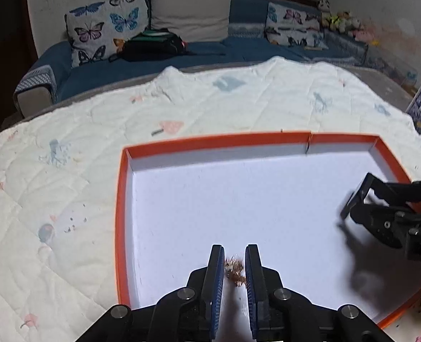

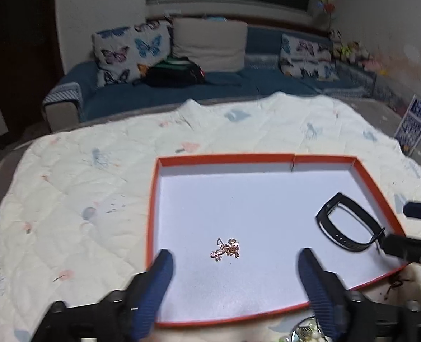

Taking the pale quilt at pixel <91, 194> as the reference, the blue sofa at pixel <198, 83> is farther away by 44.8 in.
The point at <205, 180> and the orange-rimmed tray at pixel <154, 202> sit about 3.0 in from each other.
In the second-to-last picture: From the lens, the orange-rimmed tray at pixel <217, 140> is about 7.7 in away.
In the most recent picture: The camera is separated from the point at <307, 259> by 3.7 in.
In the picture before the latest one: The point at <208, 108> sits 10.7 in from the camera.
